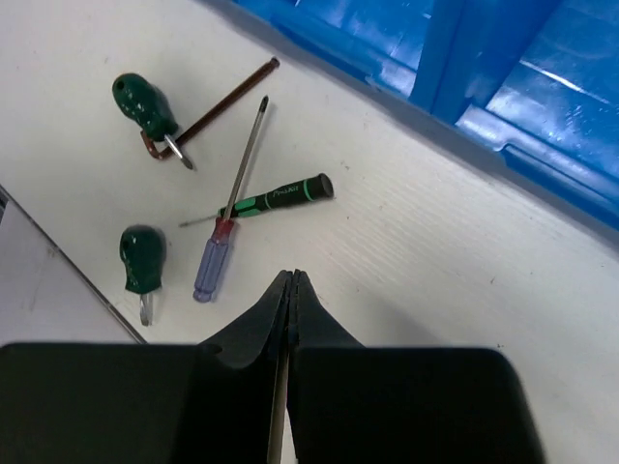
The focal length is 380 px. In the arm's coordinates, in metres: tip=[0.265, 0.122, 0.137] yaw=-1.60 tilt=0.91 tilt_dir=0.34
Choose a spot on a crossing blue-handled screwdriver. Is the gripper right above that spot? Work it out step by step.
Crossing blue-handled screwdriver: at (216, 250)
Where the gripper would land: (375, 252)
Gap right in the image ≈ -0.129 m
Gap up in the image ≈ -0.004 m
Image right, in the arm's axes = (cos(yaw), sin(yaw)) = (cos(-1.60), sin(-1.60)) = (-0.029, -1.000)
Image up, in the arm's axes = (-sin(yaw), cos(yaw)) = (1.000, -0.029)
Move = gap right * image right + gap up * image up = -0.129 * (-0.029, -1.000) + (-0.004) * (1.000, -0.029) = (0.000, 0.129) m
New position = tip + move = (0.265, 0.122) + (0.000, 0.129) = (0.265, 0.251) m
Length of the move = sqrt(0.000^2 + 0.129^2) = 0.129 m
Lined up (within 0.02 m)? 0.129 >= 0.02, so no
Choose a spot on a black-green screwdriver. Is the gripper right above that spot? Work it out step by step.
Black-green screwdriver: at (295, 193)
Where the gripper would land: (375, 252)
Gap right in the image ≈ -0.054 m
Gap up in the image ≈ 0.040 m
Image right, in the arm's axes = (cos(yaw), sin(yaw)) = (cos(-1.60), sin(-1.60)) = (-0.029, -1.000)
Image up, in the arm's axes = (-sin(yaw), cos(yaw)) = (1.000, -0.029)
Move = gap right * image right + gap up * image up = -0.054 * (-0.029, -1.000) + 0.040 * (1.000, -0.029) = (0.042, 0.053) m
New position = tip + move = (0.265, 0.122) + (0.042, 0.053) = (0.307, 0.175) m
Length of the move = sqrt(0.042^2 + 0.053^2) = 0.068 m
Lined up (within 0.02 m)? 0.068 >= 0.02, so no
